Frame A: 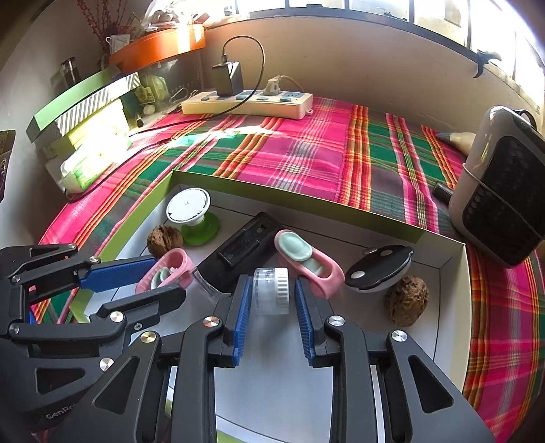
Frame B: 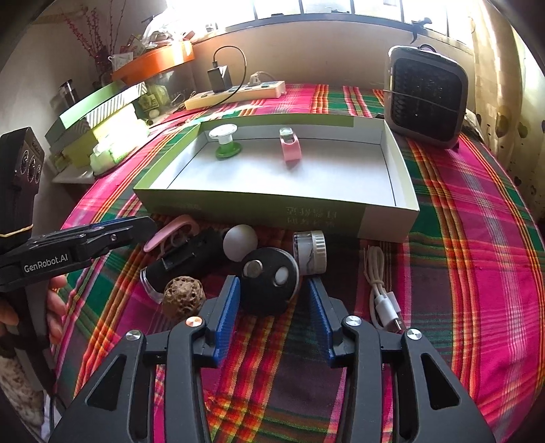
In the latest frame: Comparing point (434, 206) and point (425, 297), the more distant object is point (434, 206).
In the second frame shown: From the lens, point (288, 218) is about 15 cm away.
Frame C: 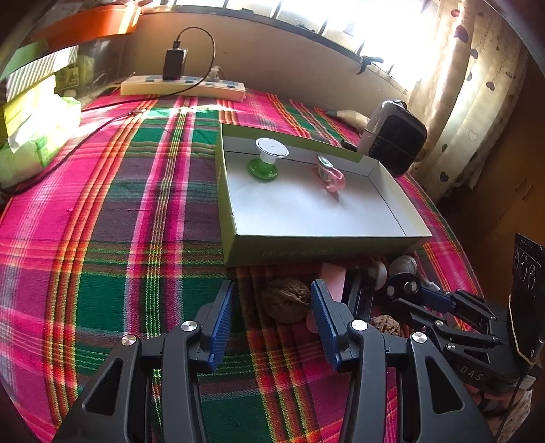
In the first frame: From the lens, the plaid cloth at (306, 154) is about 23 cm away.
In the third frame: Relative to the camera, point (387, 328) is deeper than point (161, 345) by 5 cm.
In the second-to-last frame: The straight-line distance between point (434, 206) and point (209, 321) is 20 cm.
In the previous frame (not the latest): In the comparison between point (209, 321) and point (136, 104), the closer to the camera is point (209, 321).
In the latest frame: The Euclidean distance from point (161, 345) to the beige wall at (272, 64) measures 64 cm.
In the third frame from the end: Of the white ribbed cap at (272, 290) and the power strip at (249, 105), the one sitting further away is the power strip.
